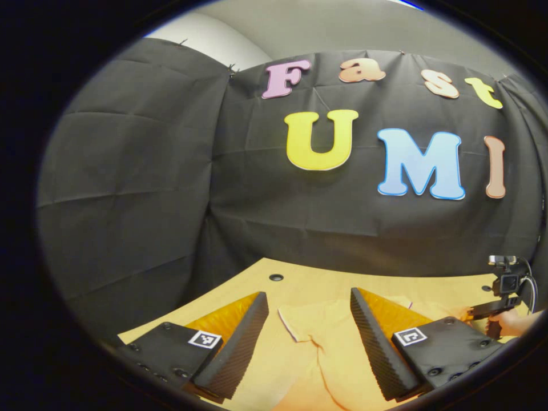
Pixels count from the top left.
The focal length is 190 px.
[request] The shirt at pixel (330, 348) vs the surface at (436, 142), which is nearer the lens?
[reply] the shirt at pixel (330, 348)
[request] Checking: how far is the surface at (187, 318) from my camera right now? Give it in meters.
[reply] 0.407 m
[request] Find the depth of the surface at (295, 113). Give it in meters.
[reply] 0.919 m
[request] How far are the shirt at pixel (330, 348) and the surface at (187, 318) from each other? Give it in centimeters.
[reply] 41.3 cm
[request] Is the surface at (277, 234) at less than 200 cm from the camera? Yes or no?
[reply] yes
